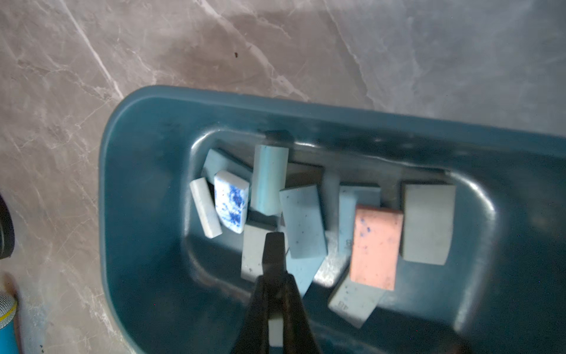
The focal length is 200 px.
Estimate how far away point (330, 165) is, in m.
0.135
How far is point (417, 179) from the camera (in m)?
0.120
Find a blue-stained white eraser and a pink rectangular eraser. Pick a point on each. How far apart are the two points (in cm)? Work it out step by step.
Blue-stained white eraser: at (230, 187), depth ≈ 13.4 cm
Pink rectangular eraser: at (378, 225), depth ≈ 11.3 cm
Offset across the image ≈ 9.1 cm
Depth offset = 13.4 − 11.3 = 2.1 cm
Distance = √(offset across the image² + depth offset²) = √(9.1² + 2.1²) = 9.3 cm
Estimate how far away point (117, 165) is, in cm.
12.5
